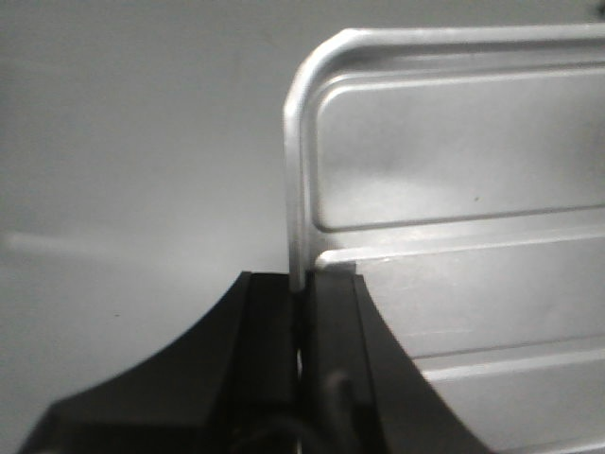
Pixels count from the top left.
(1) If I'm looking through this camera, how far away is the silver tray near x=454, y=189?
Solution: 13.8 centimetres.
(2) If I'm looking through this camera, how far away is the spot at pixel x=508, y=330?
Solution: 15.5 centimetres.
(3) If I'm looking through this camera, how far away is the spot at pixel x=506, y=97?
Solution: 13.0 centimetres.
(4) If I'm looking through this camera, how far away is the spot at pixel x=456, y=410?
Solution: 15.6 centimetres.
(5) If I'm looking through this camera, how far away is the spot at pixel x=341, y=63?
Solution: 11.5 centimetres.
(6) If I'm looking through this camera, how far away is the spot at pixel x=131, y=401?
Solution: 6.0 centimetres.
